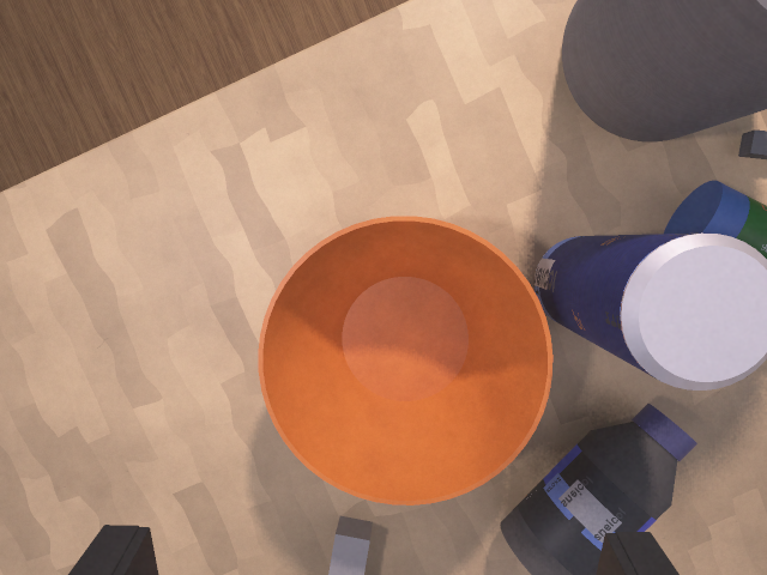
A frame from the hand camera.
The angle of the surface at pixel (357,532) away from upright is 1 deg.
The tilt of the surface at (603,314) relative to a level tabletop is 90 deg.
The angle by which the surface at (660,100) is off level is 88 deg.
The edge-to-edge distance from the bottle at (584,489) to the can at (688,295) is 4.6 cm.
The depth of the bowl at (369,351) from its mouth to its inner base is 6.2 cm.
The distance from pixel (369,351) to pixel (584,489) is 13.6 cm.
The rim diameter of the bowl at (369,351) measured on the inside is 13.5 cm.
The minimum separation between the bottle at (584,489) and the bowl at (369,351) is 4.7 cm.
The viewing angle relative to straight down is 6 deg.
